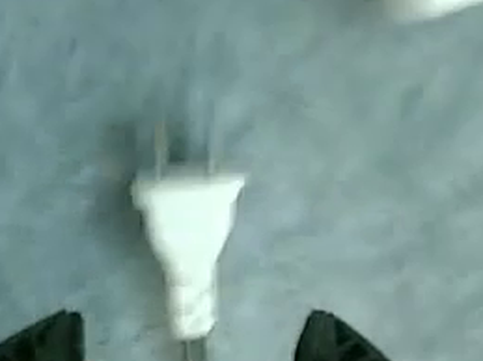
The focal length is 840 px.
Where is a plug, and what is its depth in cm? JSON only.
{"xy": [189, 207], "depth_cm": 18.8}
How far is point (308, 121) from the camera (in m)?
0.198
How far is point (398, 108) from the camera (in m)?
0.200
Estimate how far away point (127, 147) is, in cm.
19.5
